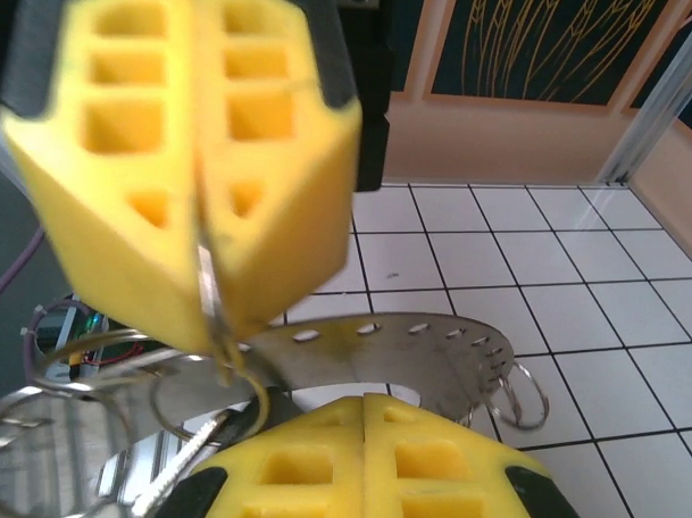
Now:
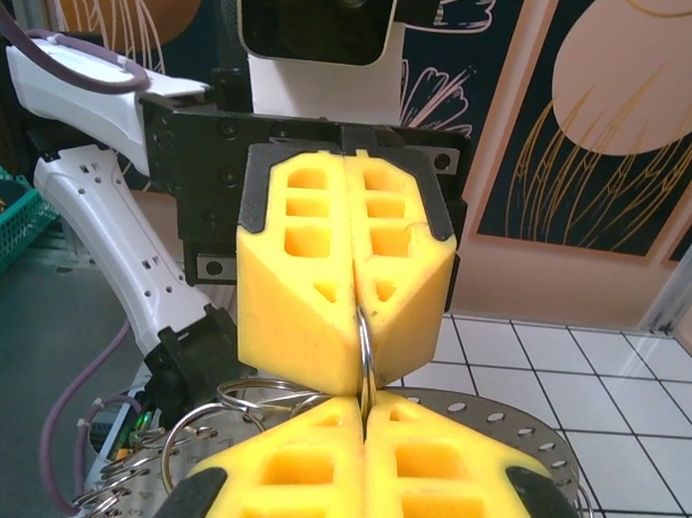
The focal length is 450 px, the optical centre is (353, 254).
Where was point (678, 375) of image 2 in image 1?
[630, 224]
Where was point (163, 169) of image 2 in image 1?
moved
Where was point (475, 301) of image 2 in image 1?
[431, 167]
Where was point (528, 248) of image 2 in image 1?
[486, 105]
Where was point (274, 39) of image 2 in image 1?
moved
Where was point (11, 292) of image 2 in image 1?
out of view
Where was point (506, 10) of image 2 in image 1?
out of view
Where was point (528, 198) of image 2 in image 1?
[486, 47]
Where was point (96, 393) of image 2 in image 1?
[35, 300]
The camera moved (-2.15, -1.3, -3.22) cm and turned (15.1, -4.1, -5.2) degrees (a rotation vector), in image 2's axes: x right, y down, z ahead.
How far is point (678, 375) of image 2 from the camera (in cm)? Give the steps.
Match in image 1: (630, 224)
Lens distortion: small
Without the rotation = (630, 224) rotated by (-15.1, 4.1, 5.2) degrees = (681, 374)
Parallax in x = 681 - 678 = 3 px, too small to triangulate
Depth by eye ~ 68.6 cm
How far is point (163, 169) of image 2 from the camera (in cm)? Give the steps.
Match in image 1: it moved, so can't triangulate
Depth by eye ~ 14.4 cm
